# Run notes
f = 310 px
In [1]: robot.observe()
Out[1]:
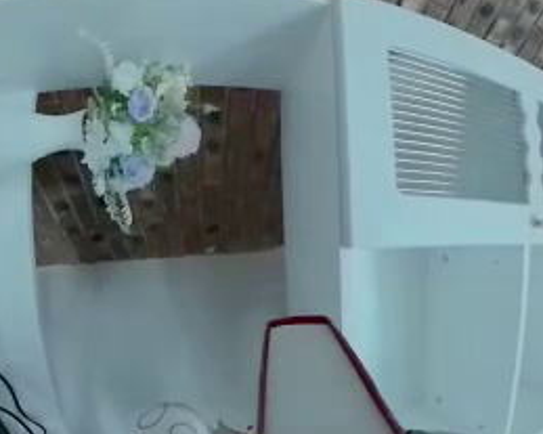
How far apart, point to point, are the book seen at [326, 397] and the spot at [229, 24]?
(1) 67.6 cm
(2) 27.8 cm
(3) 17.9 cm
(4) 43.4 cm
4
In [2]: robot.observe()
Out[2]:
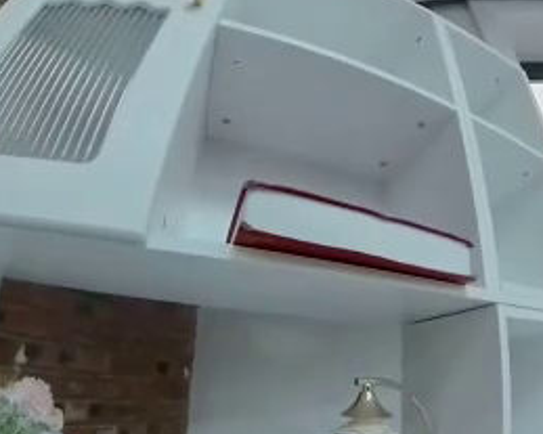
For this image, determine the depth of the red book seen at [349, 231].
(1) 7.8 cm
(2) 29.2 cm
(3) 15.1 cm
2
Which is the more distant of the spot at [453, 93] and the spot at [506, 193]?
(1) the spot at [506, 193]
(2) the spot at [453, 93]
1
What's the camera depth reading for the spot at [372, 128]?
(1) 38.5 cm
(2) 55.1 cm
2
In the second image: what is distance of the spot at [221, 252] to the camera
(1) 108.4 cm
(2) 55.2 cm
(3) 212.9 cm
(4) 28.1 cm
4
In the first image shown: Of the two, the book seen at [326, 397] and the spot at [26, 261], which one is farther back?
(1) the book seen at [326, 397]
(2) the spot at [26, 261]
2
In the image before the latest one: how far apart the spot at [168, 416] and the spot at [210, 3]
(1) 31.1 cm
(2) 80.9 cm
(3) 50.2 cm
3
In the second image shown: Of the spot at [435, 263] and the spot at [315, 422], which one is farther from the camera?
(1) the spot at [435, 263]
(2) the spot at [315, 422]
2
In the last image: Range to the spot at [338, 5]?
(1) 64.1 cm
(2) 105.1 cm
1
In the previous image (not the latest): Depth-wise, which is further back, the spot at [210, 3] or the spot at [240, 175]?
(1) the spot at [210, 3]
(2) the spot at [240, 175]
2
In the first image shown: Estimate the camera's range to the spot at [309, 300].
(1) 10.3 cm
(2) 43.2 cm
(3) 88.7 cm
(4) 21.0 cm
2
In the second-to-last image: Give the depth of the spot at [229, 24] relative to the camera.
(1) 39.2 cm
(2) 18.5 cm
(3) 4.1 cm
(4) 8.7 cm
1
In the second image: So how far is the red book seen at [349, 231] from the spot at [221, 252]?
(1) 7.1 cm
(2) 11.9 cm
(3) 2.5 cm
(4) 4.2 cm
2
